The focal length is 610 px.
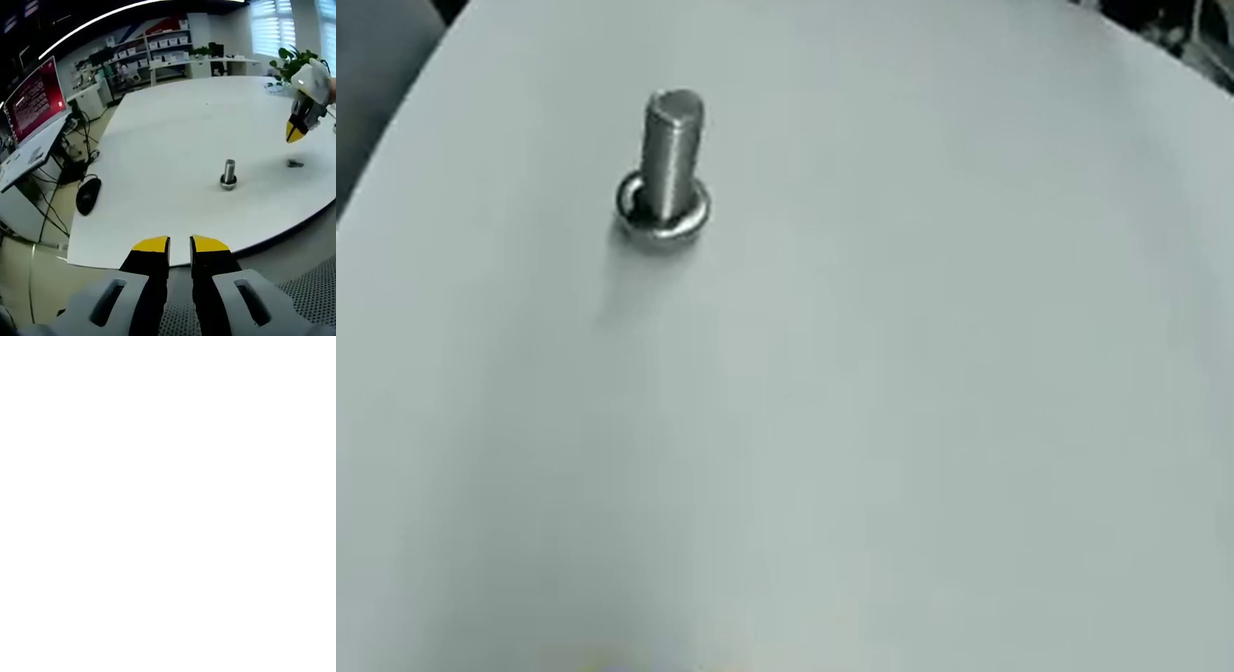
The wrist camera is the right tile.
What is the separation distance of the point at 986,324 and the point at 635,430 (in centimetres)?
16.2

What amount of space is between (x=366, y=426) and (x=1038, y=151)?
38.2 cm

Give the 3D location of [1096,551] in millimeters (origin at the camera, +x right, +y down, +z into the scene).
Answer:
(140, 87, 230)

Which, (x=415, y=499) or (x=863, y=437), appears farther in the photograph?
(x=863, y=437)

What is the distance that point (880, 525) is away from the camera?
0.211 metres

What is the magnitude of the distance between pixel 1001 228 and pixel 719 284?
0.511 ft

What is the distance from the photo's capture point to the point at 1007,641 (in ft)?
0.664

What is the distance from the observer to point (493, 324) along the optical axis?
0.210 m

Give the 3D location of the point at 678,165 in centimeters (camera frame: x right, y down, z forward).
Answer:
(-3.6, -6.1, 20.8)

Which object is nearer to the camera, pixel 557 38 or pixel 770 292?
pixel 770 292

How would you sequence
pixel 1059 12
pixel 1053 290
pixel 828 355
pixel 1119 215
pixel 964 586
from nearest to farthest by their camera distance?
pixel 964 586 < pixel 828 355 < pixel 1053 290 < pixel 1119 215 < pixel 1059 12

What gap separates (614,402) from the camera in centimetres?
20.8

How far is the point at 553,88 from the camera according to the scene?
279 mm

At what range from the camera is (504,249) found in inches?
8.94

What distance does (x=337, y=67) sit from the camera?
235mm

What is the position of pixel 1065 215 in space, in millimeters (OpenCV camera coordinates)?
(164, -73, 324)

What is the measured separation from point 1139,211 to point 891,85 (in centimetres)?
18.3

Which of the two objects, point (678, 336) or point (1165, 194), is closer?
point (678, 336)

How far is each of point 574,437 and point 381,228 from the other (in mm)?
131

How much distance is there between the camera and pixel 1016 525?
225 mm

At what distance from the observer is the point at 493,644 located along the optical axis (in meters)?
0.159

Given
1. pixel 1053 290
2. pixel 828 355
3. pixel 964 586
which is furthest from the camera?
pixel 1053 290

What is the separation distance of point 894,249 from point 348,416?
0.237 meters
